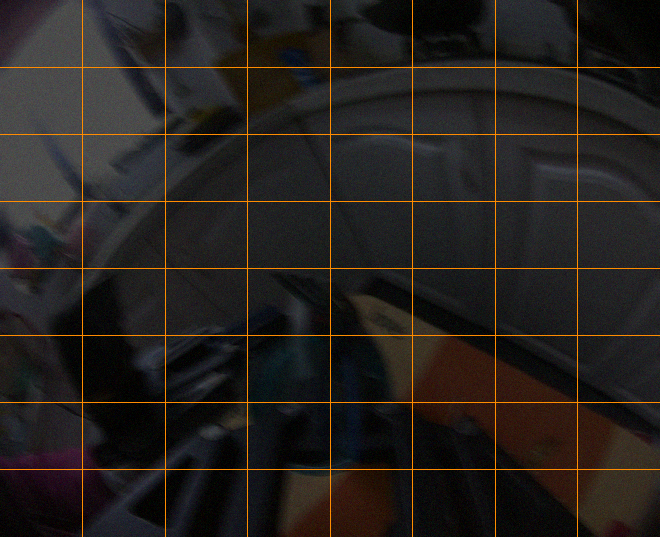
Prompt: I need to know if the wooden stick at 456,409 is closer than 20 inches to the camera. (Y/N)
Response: Y

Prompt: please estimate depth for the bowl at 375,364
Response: 6.3 inches

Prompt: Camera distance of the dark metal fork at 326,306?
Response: 5.2 inches

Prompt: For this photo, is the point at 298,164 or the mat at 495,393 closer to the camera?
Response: the mat at 495,393

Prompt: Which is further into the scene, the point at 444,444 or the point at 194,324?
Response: the point at 194,324

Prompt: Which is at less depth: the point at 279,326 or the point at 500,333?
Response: the point at 279,326

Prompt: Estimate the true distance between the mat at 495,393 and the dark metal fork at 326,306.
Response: 8.7 inches

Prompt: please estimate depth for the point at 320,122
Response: 20.1 inches

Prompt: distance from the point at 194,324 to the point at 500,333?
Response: 34.1 inches

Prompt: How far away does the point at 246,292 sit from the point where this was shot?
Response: 26.0 inches

